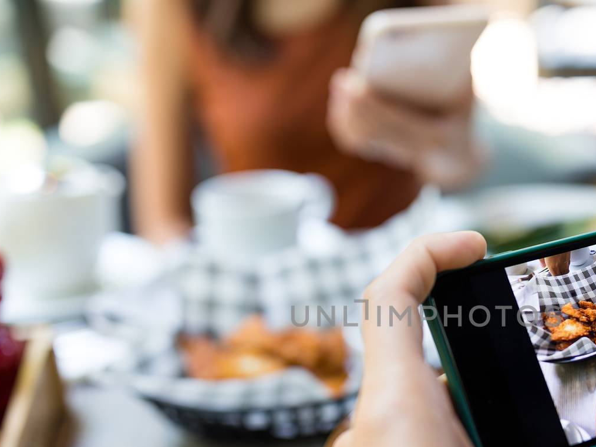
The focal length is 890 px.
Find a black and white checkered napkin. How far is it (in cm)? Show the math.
Pixel: (268, 299)
Edge pixels: (104, 380), (420, 231)
Apparent size = √((420 − 104)² + (380 − 231)²) = 349 px
True size ≈ 27.1 cm
Distance = focal length × true size ÷ apparent size = 890 × 27.1 ÷ 349 = 69.1 cm
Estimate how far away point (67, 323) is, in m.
0.707
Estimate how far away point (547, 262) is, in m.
0.386
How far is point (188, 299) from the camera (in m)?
0.676
